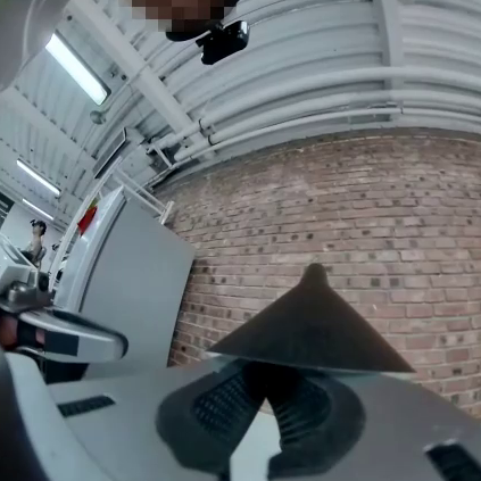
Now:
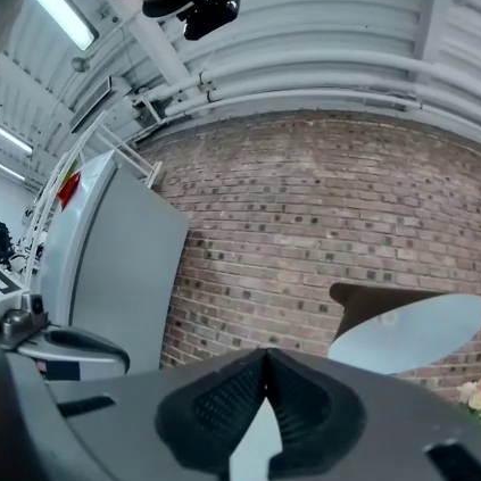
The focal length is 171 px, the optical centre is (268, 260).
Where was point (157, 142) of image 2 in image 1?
[171, 186]
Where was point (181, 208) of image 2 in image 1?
[189, 240]
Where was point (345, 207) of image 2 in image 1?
[339, 219]
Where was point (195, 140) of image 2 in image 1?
[202, 181]
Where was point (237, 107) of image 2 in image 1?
[236, 148]
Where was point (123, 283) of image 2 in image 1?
[128, 302]
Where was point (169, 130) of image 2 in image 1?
[181, 174]
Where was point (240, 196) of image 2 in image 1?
[240, 223]
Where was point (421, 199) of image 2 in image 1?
[418, 197]
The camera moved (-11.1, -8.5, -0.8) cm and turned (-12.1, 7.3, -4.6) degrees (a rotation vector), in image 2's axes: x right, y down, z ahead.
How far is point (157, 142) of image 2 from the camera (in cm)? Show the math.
Match in image 1: (171, 186)
Lens distortion: too large to triangulate
Depth by eye ≈ 144.7 cm
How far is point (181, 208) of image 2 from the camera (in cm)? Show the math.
Match in image 1: (189, 240)
Lens distortion: too large to triangulate
Depth by eye ≈ 105.7 cm
